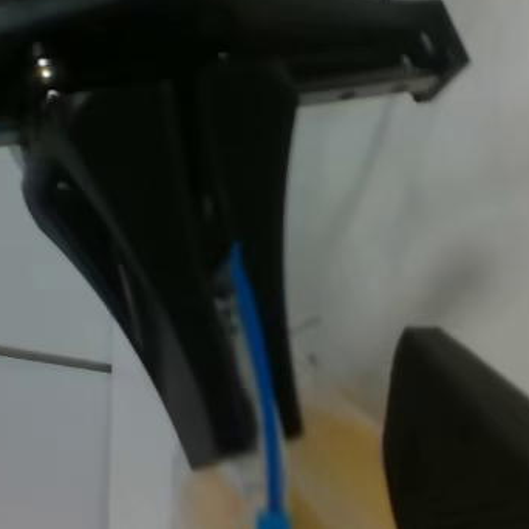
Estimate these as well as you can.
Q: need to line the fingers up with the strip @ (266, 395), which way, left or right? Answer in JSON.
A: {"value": "right"}
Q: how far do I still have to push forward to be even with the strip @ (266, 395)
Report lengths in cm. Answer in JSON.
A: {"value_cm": 4.7}
